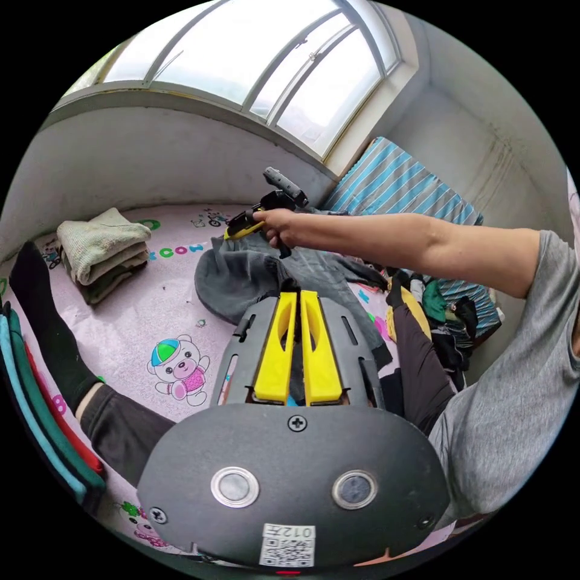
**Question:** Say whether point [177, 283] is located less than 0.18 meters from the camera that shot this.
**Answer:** no

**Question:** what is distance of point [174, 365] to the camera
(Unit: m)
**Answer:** 0.295 meters

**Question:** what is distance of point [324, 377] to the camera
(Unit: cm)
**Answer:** 6.9 centimeters

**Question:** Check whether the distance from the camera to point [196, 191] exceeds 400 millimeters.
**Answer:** yes

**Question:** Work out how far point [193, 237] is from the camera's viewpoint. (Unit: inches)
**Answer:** 22.2 inches

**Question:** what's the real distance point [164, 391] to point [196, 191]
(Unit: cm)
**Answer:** 88.1 centimeters

